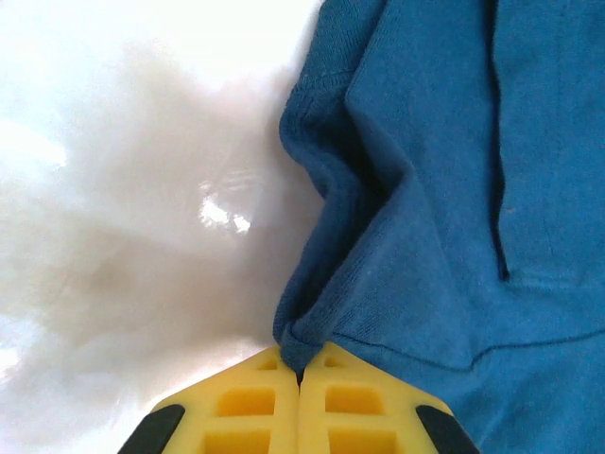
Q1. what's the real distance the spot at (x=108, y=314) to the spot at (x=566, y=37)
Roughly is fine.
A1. 17 cm

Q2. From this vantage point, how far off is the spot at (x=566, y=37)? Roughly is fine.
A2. 13 cm

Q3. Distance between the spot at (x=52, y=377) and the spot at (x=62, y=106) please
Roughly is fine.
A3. 7 cm

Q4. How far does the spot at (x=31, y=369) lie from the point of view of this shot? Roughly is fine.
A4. 9 cm

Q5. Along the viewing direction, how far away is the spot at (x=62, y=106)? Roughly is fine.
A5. 8 cm

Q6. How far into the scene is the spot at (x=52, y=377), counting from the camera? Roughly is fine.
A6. 9 cm

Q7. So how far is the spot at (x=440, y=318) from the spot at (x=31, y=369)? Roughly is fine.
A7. 12 cm

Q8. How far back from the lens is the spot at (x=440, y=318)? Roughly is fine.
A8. 12 cm

